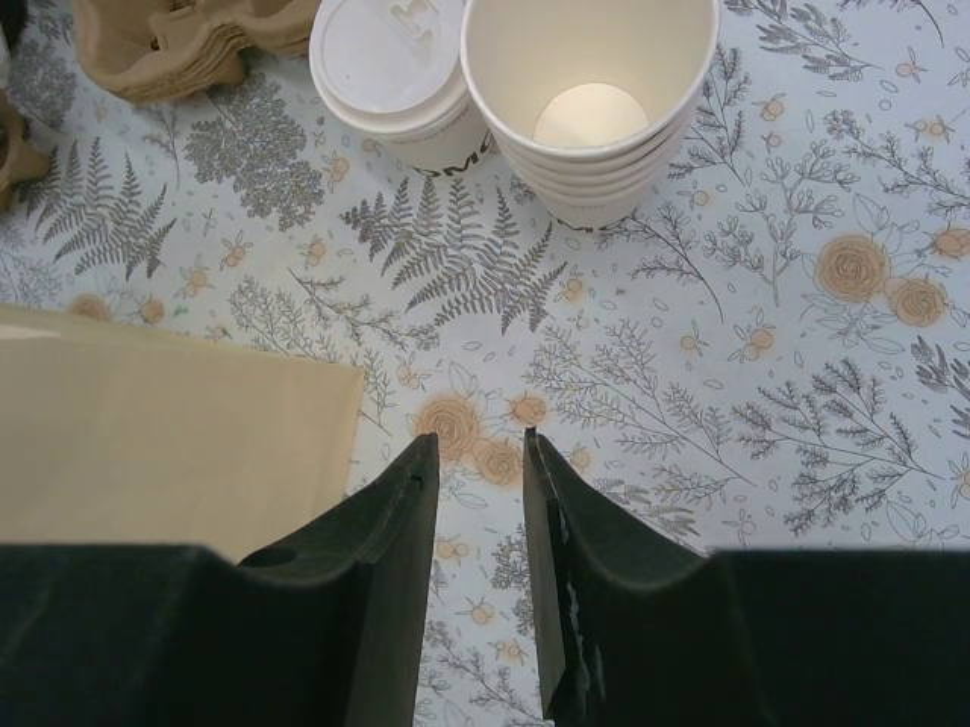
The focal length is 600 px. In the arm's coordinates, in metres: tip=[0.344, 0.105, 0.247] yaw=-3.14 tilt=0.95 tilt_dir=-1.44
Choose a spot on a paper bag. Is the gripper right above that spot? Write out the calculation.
Paper bag: at (143, 435)
Spot straight below the gripper: (550, 425)
Gap right in the picture: about -0.130 m
Gap up in the picture: about 0.000 m
Picture right, in the arm's axes = (cos(yaw), sin(yaw)) = (cos(-3.14), sin(-3.14)) = (-1.000, -0.002)
Picture up, in the arm's axes = (-sin(yaw), cos(yaw)) = (0.002, -1.000)
Move = gap right * picture right + gap up * picture up = -0.130 * (-1.000, -0.002) + 0.000 * (0.002, -1.000) = (0.130, 0.000) m
New position = tip + move = (0.344, 0.105) + (0.130, 0.000) = (0.474, 0.105) m
Distance to move = sqrt(0.130^2 + 0.000^2) = 0.130 m
Lined up (within 0.02 m)? 0.130 >= 0.02, so no
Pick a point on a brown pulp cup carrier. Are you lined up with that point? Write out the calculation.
Brown pulp cup carrier: at (167, 68)
Spot straight below the gripper: (550, 425)
Gap right in the picture: about -0.230 m
Gap up in the picture: about 0.220 m
Picture right, in the arm's axes = (cos(yaw), sin(yaw)) = (cos(-3.14), sin(-3.14)) = (-1.000, -0.002)
Picture up, in the arm's axes = (-sin(yaw), cos(yaw)) = (0.002, -1.000)
Move = gap right * picture right + gap up * picture up = -0.230 * (-1.000, -0.002) + 0.220 * (0.002, -1.000) = (0.230, -0.220) m
New position = tip + move = (0.344, 0.105) + (0.230, -0.220) = (0.574, -0.115) m
Distance to move = sqrt(0.230^2 + (-0.220)^2) = 0.318 m
Lined up (within 0.02 m)? 0.318 >= 0.02, so no
